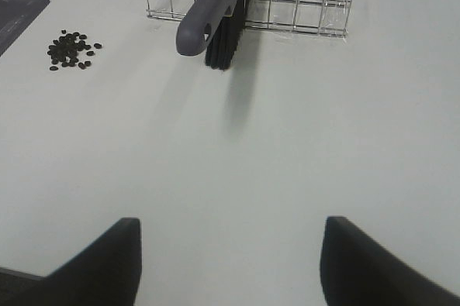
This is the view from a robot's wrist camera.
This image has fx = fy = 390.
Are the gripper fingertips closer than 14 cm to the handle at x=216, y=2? No
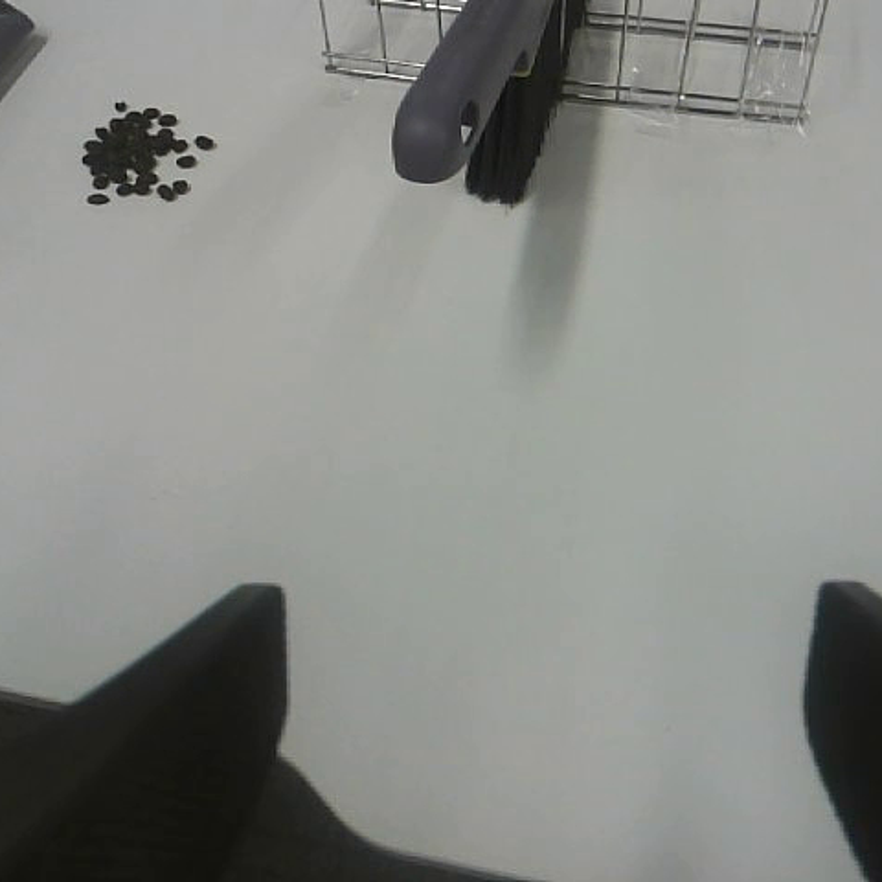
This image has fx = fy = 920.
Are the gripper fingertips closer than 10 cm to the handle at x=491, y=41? No
